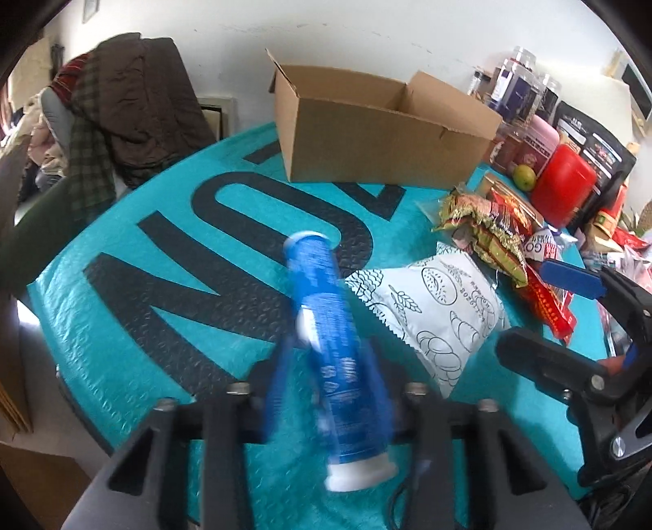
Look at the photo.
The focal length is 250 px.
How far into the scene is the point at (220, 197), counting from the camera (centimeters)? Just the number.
20.1
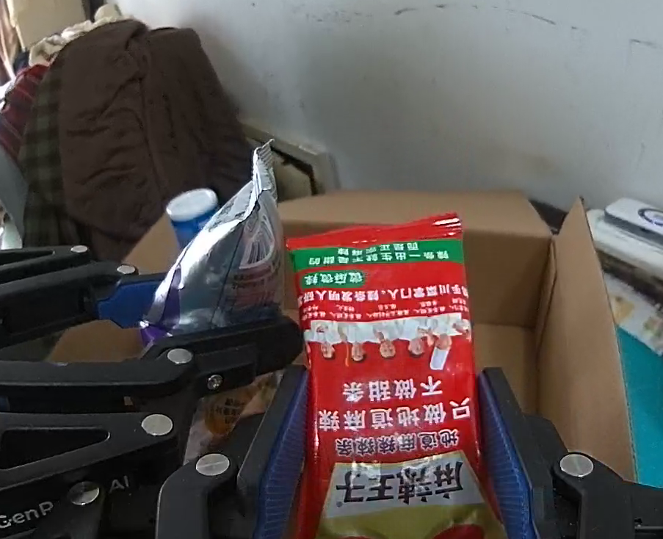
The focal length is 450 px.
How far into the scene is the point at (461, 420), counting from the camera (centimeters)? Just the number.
10.7
